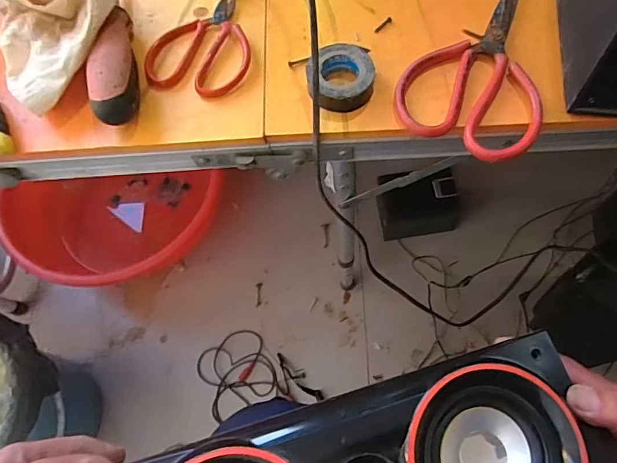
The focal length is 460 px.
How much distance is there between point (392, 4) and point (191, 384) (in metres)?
0.700

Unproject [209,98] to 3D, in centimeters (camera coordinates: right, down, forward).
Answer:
(-7.5, -10.6, 38.6)

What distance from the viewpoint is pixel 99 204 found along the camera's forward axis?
97.0cm

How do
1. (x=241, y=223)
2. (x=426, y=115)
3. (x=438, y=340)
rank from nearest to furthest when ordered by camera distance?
(x=426, y=115) < (x=438, y=340) < (x=241, y=223)

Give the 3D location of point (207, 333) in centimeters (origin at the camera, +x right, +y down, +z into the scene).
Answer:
(-17.5, 18.5, 87.4)

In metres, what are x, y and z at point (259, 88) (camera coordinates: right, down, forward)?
(-0.037, -0.115, 0.384)

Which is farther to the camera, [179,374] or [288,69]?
[179,374]

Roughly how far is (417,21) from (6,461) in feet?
1.359

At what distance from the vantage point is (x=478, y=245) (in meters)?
0.925

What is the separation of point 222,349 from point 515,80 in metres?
0.677

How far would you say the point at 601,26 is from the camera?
0.951 feet

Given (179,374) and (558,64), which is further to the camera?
(179,374)

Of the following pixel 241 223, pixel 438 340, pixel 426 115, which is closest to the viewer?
pixel 426 115

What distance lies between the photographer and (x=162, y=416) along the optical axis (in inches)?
32.87

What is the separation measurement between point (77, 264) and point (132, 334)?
18.0 centimetres

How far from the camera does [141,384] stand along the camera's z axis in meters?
0.859

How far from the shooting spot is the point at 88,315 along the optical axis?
0.910 meters

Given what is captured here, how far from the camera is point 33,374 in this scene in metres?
0.649

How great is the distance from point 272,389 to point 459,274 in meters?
0.391

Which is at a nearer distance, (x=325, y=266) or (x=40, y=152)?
(x=40, y=152)

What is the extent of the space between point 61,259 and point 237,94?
0.696 meters

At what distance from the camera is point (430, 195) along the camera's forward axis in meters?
0.808

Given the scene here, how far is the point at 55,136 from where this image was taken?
39.5 centimetres
